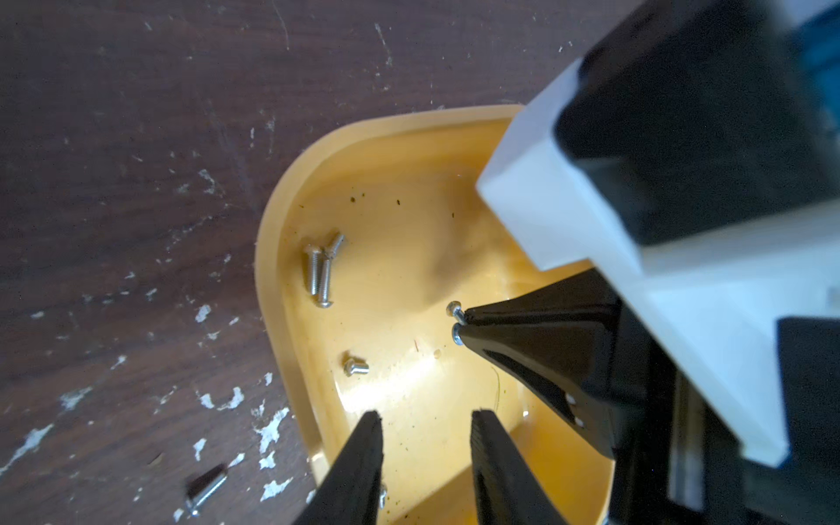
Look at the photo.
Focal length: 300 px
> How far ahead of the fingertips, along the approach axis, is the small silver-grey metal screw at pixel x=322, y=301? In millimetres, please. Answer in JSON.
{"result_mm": 67}
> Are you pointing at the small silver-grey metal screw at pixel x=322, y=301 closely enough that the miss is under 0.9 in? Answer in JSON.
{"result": false}
